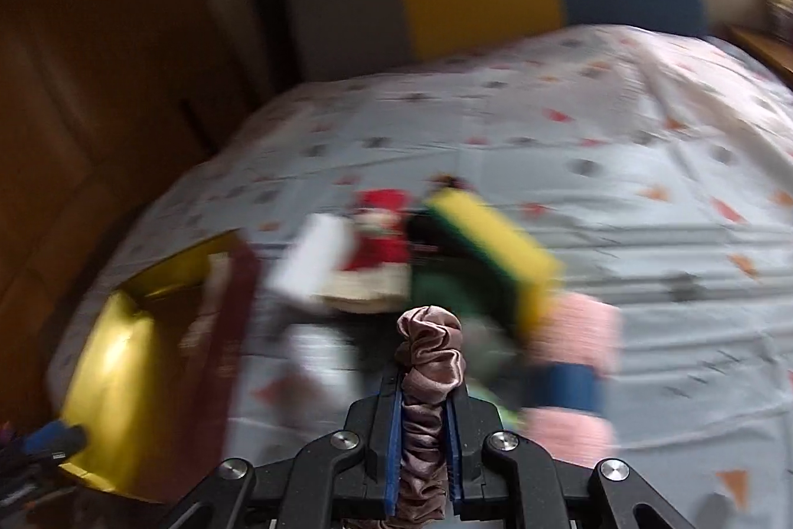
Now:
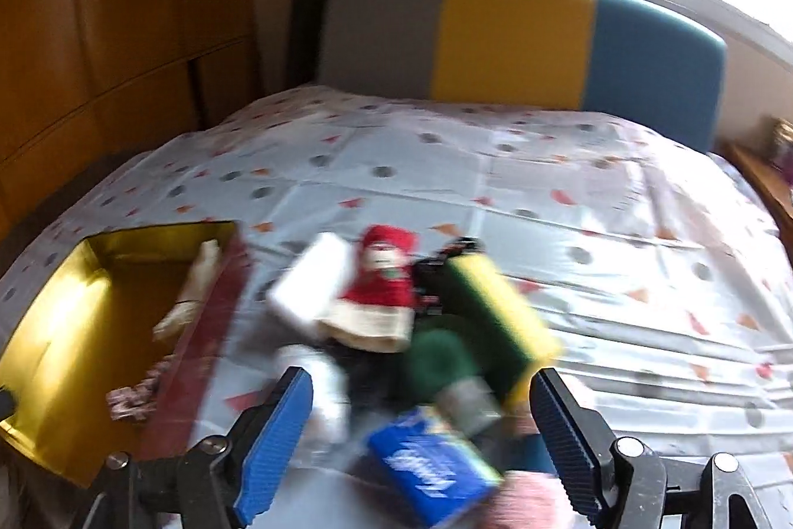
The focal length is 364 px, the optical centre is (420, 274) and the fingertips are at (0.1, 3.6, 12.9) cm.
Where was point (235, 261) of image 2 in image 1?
[243, 265]
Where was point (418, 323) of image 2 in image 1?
[417, 275]
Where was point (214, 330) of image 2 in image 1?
[232, 332]
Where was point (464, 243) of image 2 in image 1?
[445, 185]
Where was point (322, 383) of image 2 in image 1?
[322, 355]
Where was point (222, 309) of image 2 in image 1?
[238, 311]
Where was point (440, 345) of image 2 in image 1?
[434, 292]
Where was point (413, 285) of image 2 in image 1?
[408, 240]
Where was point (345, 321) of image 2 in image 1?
[343, 290]
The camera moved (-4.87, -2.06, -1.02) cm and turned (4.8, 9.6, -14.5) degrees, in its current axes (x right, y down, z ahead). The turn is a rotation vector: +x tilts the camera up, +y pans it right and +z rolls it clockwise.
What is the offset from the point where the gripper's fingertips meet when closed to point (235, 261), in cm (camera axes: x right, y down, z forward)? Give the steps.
Same point in image 1: (243, 265)
Lens distortion: large, but it mostly cancels out here
With the camera's turn undone = (243, 265) rotated by (-4.8, -9.6, 14.5) degrees = (167, 239)
Shift in x = 167 - 235 = -68 px
Pixels from centre = 167 - 420 = -253 px
Depth = (focal length · move right - pixels from centre · move ahead) / shift = (364 · (-4.87) - (-253) · (-1.02)) / (-68) = (-1772.68 - 258.06) / (-68) = -2030.74 / (-68) = 29.9 cm
Right of the camera ≈ -16.7 cm
Down from the camera ≈ -1.1 cm
Offset = (right, down, depth) - fingertips = (-16.7, -1.1, 29.9) - (0.1, 3.6, 12.9) = (-16.8, -4.7, 17.0) cm
Between the fingers? no
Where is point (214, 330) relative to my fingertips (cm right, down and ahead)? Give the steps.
Same point in image 1: (232, 332)
Lens distortion: large, but it mostly cancels out here
With the camera's turn undone = (232, 332) rotated by (-4.8, -9.6, 14.5) degrees = (130, 308)
Shift in x = 130 - 214 = -84 px
Pixels from centre = 130 - 420 = -290 px
Depth = (focal length · move right - pixels from centre · move ahead) / shift = (364 · (-4.87) - (-290) · (-1.02)) / (-84) = (-1772.68 - 295.8) / (-84) = -2068.48 / (-84) = 24.6 cm
Right of the camera ≈ -15.9 cm
Down from the camera ≈ 4.4 cm
Offset = (right, down, depth) - fingertips = (-15.9, 4.4, 24.6) - (0.1, 3.6, 12.9) = (-16.0, 0.8, 11.7) cm
Between the fingers? no
